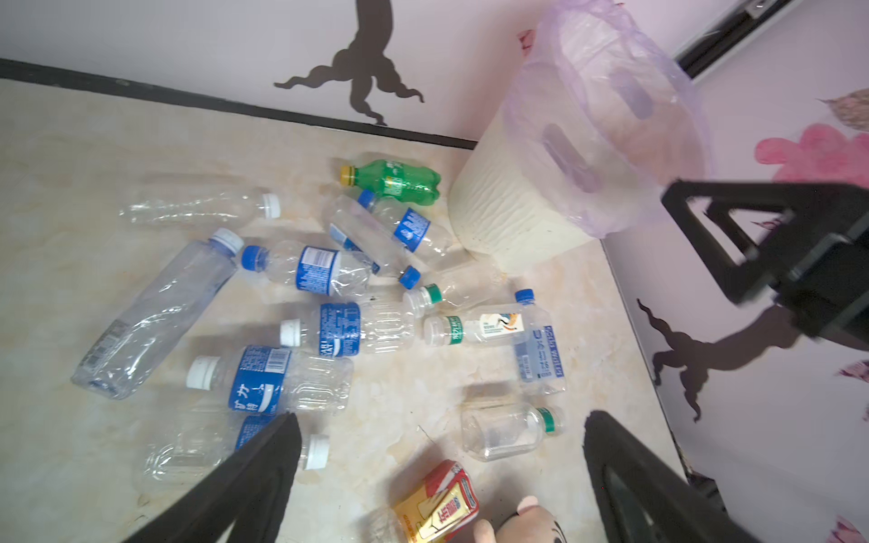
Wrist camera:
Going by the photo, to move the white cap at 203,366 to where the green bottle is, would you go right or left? right
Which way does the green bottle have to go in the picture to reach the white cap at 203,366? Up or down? down
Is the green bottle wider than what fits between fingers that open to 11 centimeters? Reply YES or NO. NO
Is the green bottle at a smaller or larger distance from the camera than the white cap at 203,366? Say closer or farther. farther
